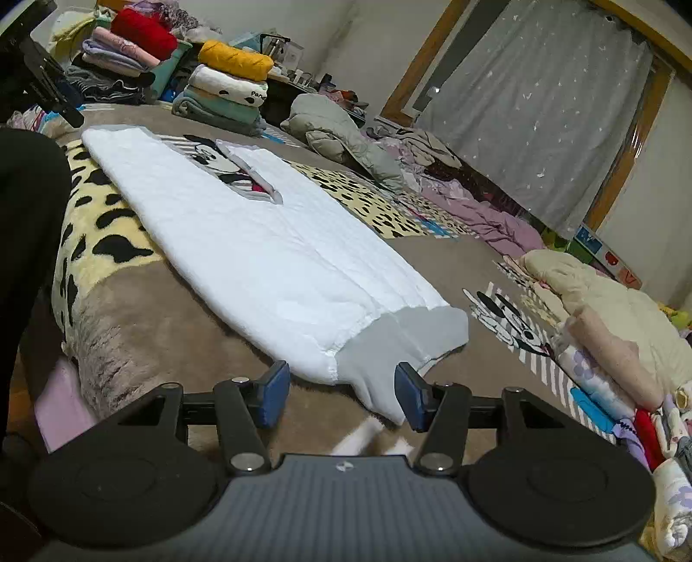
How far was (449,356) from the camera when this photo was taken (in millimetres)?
296

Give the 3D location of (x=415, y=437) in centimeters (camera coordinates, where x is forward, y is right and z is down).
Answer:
(19.0, 4.8, 9.5)

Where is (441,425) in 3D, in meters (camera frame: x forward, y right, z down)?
(0.071, 0.024, 0.032)

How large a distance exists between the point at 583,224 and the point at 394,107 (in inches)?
55.33

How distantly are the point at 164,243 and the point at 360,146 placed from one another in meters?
0.912

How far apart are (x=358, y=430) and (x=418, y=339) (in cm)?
11.5

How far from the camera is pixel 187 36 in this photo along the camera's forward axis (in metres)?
1.007

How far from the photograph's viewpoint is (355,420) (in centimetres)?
18.2

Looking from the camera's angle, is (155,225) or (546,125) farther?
(546,125)

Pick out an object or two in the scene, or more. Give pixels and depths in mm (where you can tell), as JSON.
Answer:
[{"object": "grey cuff", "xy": [402, 346], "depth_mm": 246}, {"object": "long strip", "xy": [259, 242], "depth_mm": 258}, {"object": "dark-clothed leg", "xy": [25, 207]}]

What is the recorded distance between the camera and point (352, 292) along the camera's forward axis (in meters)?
0.260

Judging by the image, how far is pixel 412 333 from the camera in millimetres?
270

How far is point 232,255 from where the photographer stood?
0.229 meters

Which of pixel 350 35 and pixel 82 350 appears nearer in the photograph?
pixel 82 350

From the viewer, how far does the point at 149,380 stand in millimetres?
139

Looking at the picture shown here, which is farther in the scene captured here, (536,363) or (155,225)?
(536,363)

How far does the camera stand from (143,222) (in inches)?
8.63

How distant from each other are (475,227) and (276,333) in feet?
4.320
